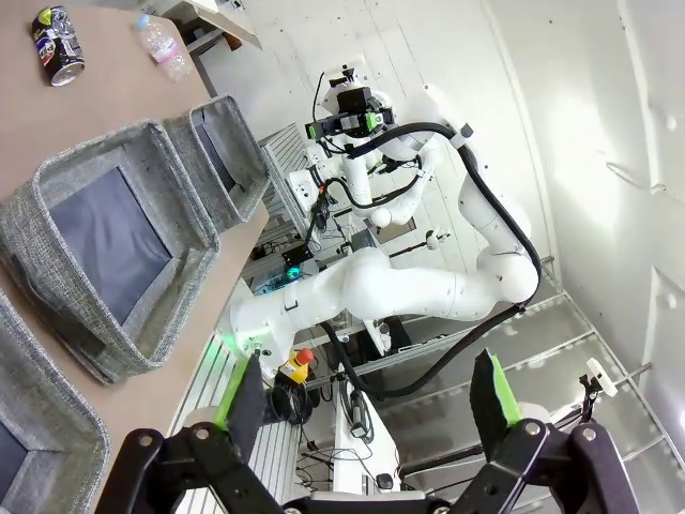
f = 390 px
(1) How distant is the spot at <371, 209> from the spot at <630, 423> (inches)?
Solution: 101.4 inches
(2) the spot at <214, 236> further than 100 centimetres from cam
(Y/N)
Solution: N
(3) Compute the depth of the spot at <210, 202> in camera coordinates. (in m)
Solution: 0.618 metres
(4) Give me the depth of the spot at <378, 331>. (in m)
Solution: 2.359 metres
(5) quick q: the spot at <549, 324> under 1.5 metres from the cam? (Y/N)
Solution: N
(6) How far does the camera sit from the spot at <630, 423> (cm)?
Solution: 224.1 centimetres
